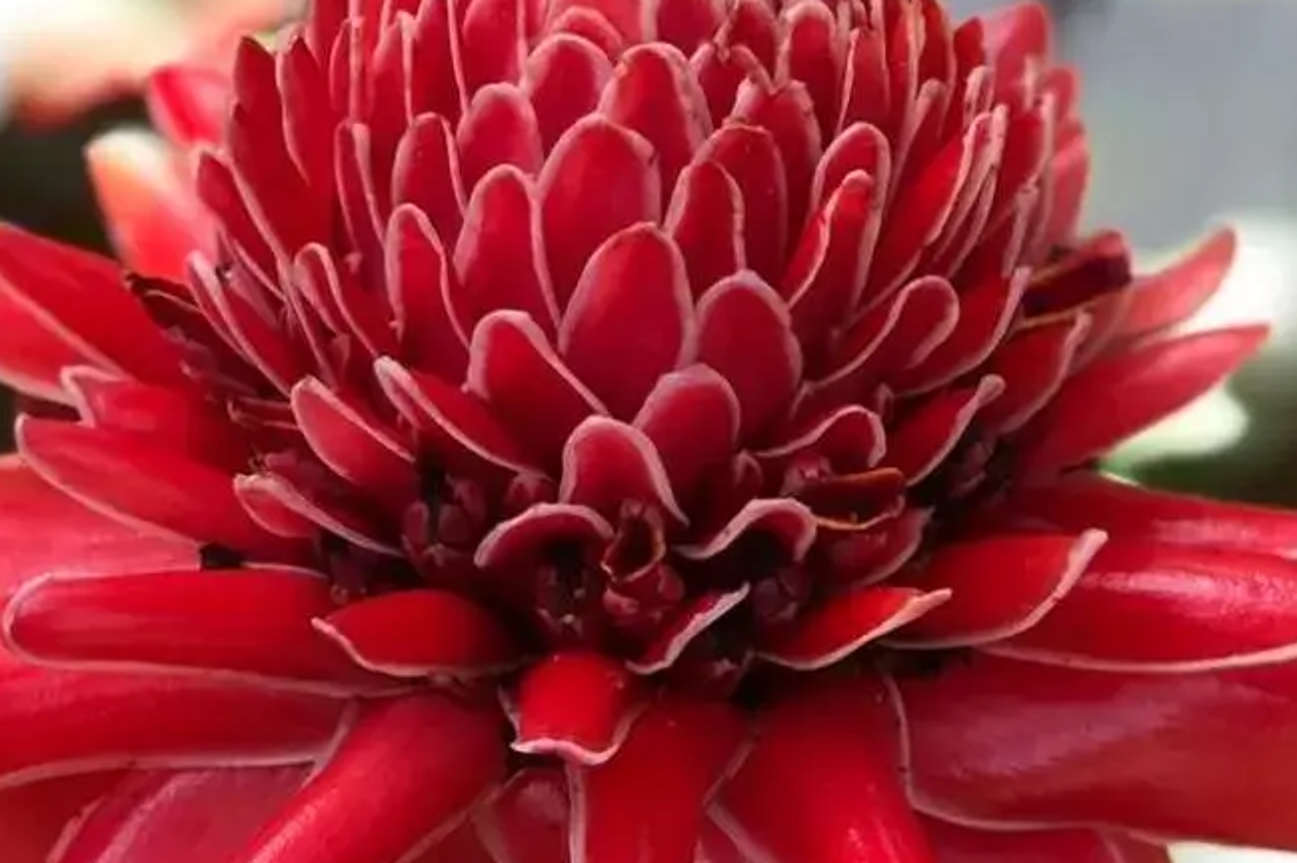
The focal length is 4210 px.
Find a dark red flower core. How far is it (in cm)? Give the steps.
Position in the image: (642, 250)
Edges: (208, 206), (1122, 304)
Apparent size = √((1122 − 208)² + (304 − 206)²) = 919 px
Physical size ≈ 7.0 cm
Distance from the camera = focal length × physical size ÷ apparent size = 4210 × 7.0 ÷ 919 = 32.1 cm
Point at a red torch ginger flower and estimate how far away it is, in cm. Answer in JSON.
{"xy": [578, 664], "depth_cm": 31.2}
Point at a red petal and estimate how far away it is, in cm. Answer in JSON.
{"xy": [1272, 726], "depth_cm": 31.1}
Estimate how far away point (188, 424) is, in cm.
32.9
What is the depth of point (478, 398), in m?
0.319
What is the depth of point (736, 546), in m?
0.320
